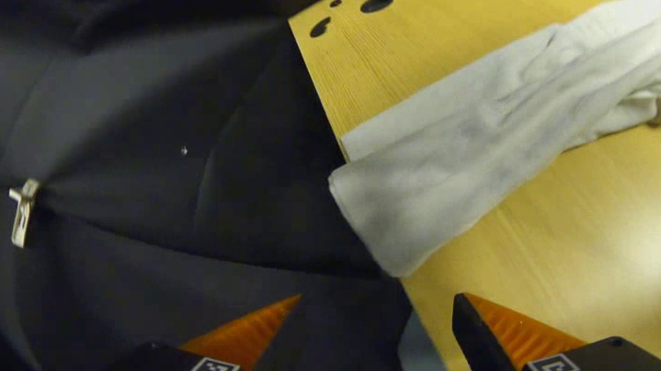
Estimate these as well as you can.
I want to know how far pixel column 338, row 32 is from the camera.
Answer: Pixel column 338, row 32 sits about 0.355 m away.
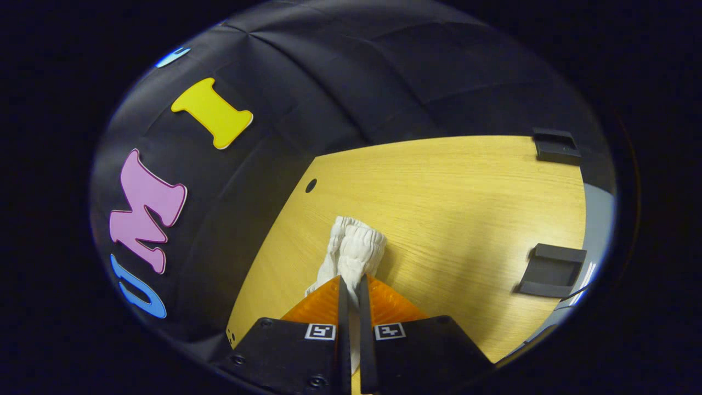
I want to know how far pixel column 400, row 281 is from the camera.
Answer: Pixel column 400, row 281 sits about 0.183 m away.
